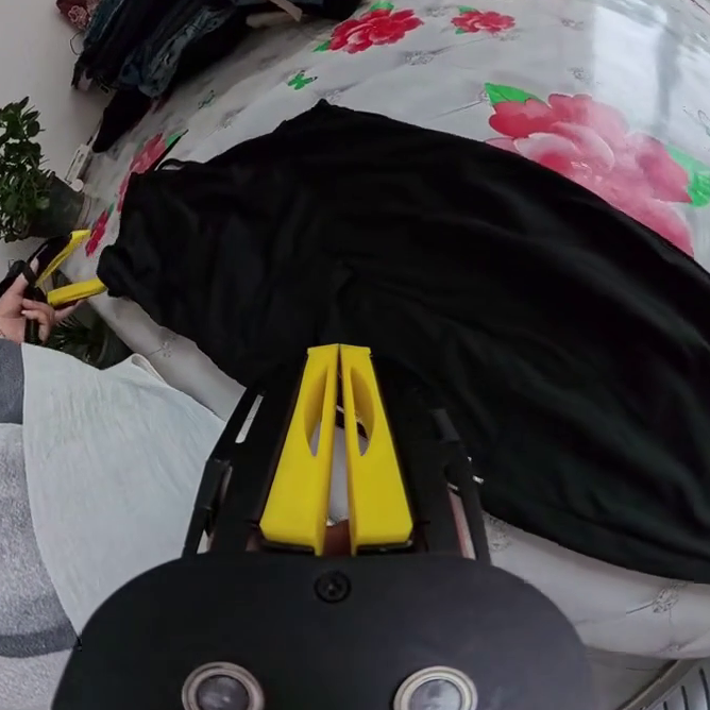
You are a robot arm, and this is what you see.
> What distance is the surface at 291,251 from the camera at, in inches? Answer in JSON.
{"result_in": 9.3}
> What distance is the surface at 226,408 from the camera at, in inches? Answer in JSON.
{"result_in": 10.2}
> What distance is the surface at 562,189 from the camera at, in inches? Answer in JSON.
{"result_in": 6.3}
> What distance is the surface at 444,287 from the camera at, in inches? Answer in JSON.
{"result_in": 7.5}
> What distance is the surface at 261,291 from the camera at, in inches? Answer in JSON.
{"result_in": 9.3}
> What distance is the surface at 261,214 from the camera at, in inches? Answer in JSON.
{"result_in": 10.0}
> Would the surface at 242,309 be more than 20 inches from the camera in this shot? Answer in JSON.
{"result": false}
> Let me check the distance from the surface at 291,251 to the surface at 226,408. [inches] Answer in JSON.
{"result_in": 6.1}
